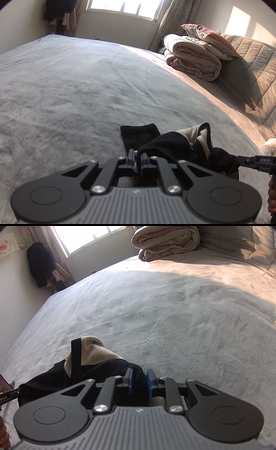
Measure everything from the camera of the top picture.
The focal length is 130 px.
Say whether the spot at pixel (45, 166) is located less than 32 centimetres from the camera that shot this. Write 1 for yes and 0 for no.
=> 1
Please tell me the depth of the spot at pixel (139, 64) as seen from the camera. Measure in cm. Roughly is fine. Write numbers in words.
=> Seventy-six centimetres.
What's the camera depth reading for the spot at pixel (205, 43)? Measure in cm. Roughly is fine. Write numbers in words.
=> Eighty-three centimetres.
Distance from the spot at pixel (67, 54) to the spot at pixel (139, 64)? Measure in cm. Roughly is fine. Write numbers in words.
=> Forty-five centimetres.
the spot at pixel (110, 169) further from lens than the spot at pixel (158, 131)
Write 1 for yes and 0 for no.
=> 0
